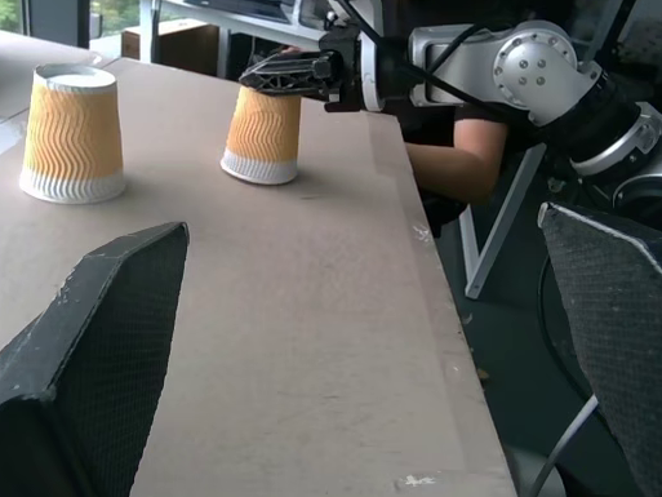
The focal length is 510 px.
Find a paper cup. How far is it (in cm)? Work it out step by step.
Pixel: (74, 159)
Opposite edges: (72, 65), (72, 203)
Span in the image = 203 - 65 = 138 px
Real span: about 10.1 cm
Distance = focal length * real span / span in the image = 510 * 10.1 / 138 = 37.3 cm
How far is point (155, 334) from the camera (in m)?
0.082
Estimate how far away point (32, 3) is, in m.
1.418
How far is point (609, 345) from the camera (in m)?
0.080
